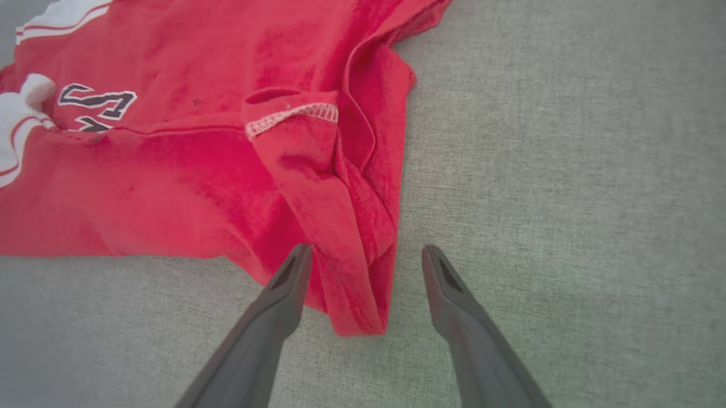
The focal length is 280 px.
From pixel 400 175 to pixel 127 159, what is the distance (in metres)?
0.174

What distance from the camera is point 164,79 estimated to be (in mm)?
181

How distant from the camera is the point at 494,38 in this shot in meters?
0.155

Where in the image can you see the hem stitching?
(321, 112)

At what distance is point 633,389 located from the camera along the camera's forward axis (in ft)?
0.343

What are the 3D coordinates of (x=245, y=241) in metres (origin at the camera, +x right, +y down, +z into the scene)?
(-0.057, 0.019, 0.137)

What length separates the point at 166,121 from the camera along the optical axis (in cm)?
17.3

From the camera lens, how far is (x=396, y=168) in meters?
0.138

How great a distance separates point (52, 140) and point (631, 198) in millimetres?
344

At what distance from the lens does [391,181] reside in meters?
0.137

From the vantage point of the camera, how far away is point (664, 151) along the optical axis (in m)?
0.124

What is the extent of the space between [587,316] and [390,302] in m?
0.083

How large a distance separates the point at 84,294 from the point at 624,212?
0.309 metres

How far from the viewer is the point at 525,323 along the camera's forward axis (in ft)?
0.389

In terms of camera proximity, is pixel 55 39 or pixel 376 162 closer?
pixel 376 162

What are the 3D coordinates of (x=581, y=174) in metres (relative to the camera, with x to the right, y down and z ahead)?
(0.103, -0.014, 0.128)

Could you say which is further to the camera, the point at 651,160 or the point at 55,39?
the point at 55,39
